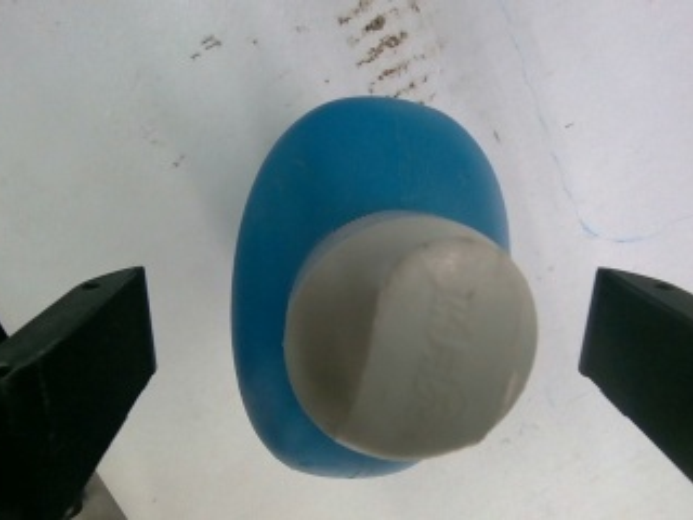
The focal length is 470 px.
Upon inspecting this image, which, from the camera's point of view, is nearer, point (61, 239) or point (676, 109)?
point (61, 239)

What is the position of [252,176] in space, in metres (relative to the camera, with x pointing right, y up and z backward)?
(-0.048, 0.042, -0.234)

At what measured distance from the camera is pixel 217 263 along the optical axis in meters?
0.240

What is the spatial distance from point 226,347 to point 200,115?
0.393 ft

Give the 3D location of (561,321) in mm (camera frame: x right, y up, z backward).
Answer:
(120, -35, -269)

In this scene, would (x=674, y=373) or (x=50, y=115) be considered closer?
(x=674, y=373)

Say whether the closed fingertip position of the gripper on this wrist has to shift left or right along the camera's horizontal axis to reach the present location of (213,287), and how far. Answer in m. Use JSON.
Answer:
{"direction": "left", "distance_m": 0.072}

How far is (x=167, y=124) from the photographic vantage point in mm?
224

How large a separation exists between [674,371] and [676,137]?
0.229 m

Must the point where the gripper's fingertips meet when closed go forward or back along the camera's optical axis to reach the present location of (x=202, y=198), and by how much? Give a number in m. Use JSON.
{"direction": "forward", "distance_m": 0.120}

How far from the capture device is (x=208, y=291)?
0.794ft

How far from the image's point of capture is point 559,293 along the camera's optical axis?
26.6 cm

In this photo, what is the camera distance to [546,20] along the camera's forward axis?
237mm

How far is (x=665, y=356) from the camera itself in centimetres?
8.2

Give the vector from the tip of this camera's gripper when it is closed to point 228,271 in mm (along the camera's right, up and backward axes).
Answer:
(-64, 2, -129)

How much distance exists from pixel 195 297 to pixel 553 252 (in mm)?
193

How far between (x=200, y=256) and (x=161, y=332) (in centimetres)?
4.6

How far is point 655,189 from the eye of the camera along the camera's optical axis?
0.856 ft

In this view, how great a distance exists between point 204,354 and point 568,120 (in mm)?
226

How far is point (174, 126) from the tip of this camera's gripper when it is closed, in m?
0.160

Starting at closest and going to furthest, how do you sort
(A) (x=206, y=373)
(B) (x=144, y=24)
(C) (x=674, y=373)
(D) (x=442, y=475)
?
(C) (x=674, y=373), (B) (x=144, y=24), (A) (x=206, y=373), (D) (x=442, y=475)

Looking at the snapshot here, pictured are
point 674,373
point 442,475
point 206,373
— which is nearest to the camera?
point 674,373

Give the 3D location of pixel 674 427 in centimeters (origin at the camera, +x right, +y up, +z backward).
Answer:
(5.5, -2.8, -8.1)

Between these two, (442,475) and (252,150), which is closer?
(252,150)

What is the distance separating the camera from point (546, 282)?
0.264 metres

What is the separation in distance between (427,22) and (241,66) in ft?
0.305

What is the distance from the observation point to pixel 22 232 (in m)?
0.225
